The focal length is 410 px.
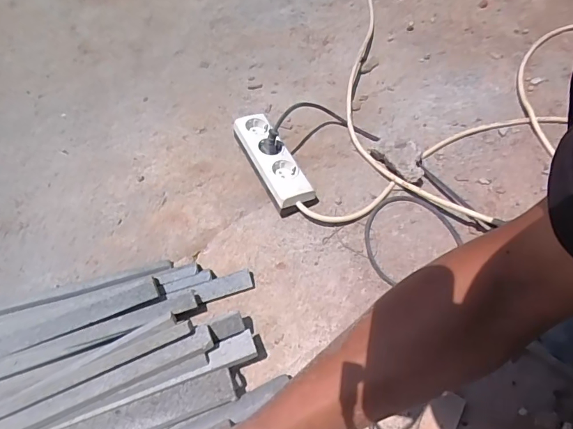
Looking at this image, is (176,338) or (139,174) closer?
(176,338)

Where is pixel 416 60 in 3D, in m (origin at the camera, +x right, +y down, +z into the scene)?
(0.263, -0.312, 0.838)

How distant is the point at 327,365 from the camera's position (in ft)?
0.899

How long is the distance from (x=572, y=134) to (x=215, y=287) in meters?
0.456

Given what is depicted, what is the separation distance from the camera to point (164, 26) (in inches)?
37.58

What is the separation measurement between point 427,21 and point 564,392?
75.2 centimetres

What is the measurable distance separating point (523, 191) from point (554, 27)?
44.7cm

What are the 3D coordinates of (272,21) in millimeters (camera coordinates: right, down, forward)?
(-31, -436, 936)

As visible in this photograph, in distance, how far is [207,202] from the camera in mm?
670

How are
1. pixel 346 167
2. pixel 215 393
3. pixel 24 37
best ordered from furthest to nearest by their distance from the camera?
pixel 24 37
pixel 346 167
pixel 215 393

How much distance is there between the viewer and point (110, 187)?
0.706 m

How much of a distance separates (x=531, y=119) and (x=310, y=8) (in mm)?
531

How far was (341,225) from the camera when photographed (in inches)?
24.83

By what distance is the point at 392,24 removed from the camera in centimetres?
90.4

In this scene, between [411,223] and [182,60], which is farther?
[182,60]

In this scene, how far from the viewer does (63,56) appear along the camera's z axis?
3.013 feet

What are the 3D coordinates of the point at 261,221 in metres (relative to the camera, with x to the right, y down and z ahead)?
(-0.040, 0.010, 0.649)

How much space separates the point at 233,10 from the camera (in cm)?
98.6

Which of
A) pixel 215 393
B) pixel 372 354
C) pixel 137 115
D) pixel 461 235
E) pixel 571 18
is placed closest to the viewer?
pixel 372 354

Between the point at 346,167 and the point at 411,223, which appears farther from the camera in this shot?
the point at 346,167

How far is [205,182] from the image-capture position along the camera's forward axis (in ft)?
2.276

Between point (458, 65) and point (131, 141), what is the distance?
64.5 centimetres

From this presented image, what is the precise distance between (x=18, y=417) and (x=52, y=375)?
2.29 inches
